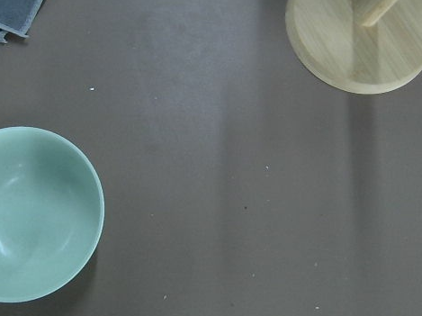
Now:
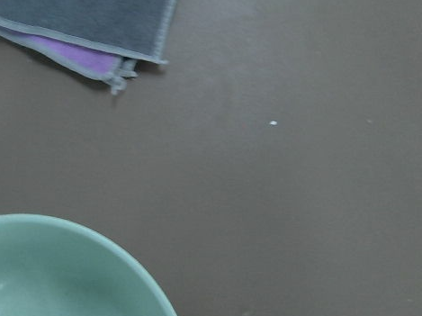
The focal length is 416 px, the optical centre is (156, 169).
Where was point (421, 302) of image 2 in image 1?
[161, 218]
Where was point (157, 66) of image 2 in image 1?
[23, 39]
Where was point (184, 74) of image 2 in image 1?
[40, 47]
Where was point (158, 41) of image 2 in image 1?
[27, 23]
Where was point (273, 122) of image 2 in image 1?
[92, 89]
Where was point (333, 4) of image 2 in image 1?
[151, 17]
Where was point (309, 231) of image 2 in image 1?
[99, 162]
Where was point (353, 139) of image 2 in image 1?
[142, 108]
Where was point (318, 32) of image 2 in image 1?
[137, 35]
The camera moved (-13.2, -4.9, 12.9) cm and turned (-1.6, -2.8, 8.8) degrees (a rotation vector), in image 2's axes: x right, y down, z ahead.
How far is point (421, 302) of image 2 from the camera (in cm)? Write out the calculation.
Match in image 1: (161, 218)
Lens distortion: small
Corrected for the turn = (161, 218) rotated by (1.6, 2.8, -8.8) degrees = (188, 203)
Parallax in x = 188 − 421 = -233 px
Pixels from centre = 188 − 156 = 32 px
Depth = (focal length × move right − pixels from centre × move ahead) / parallax = (416 × (-13.2) − 32 × 12.9) / (-233) = (-5491.2 − 412.8) / (-233) = -5904 / (-233) = 25.3 cm
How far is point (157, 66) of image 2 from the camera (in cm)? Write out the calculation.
Match in image 1: (23, 39)
Lens distortion: small
Corrected for the turn = (23, 39) rotated by (1.6, 2.8, -8.8) degrees = (25, 49)
Parallax in x = 25 − 157 = -132 px
Pixels from centre = 25 − 156 = -131 px
Depth = (focal length × move right − pixels from centre × move ahead) / parallax = (416 × (-13.2) − (-131) × 12.9) / (-132) = (-5491.2 − (-1689.9)) / (-132) = -3801.3 / (-132) = 28.8 cm
